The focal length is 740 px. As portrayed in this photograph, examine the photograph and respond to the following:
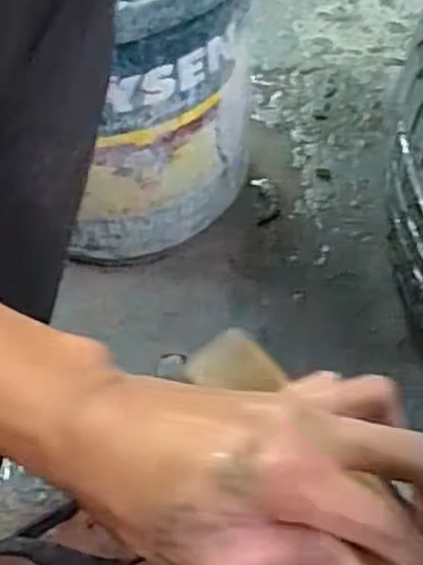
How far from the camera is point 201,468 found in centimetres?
26.0

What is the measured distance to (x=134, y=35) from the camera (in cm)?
49.6

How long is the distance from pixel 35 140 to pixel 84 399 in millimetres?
176

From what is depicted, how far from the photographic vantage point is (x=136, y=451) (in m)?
0.27

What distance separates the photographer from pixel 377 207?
0.75 metres

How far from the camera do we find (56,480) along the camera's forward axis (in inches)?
10.73

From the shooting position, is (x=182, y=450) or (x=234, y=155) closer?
(x=182, y=450)

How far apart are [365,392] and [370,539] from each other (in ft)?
0.20

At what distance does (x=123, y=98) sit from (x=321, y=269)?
10.52 inches

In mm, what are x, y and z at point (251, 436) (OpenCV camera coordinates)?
(15, 56, 264)

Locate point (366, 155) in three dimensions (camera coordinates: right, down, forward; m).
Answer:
(0.168, -0.137, 0.800)

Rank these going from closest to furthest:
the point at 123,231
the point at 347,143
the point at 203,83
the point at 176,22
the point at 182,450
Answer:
the point at 182,450 → the point at 176,22 → the point at 203,83 → the point at 123,231 → the point at 347,143

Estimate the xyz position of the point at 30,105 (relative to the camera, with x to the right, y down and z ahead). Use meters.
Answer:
(-0.094, -0.092, 0.392)

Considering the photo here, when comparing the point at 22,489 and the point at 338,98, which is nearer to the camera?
the point at 22,489

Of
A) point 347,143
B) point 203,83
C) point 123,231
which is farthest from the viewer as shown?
point 347,143

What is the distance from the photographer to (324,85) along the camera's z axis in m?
0.87

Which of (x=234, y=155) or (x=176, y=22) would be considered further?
(x=234, y=155)

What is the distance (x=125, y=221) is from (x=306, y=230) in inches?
7.41

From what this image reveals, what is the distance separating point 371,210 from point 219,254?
16.2 centimetres

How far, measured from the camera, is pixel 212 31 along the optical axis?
547mm

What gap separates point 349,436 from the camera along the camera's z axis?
277 millimetres

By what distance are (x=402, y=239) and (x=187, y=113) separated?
7.94 inches

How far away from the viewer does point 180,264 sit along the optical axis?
73.6 centimetres
